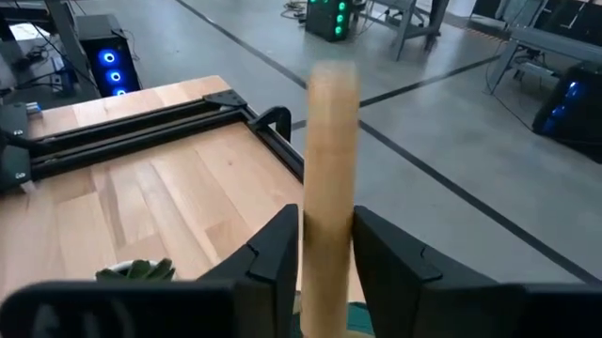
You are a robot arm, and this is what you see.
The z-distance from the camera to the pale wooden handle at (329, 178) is 9.7 cm.
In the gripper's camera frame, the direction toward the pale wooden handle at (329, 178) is up.
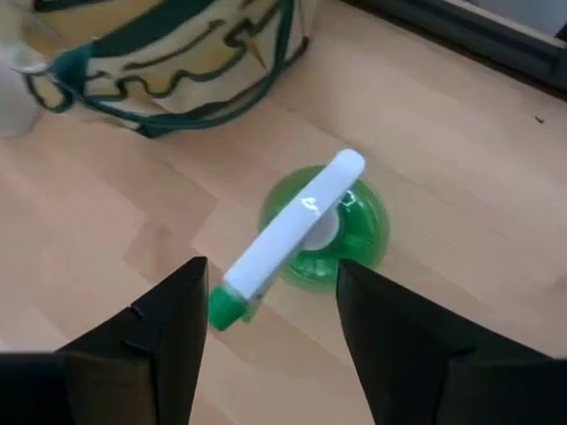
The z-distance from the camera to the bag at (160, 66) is 22.8 cm.
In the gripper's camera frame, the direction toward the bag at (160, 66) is up.
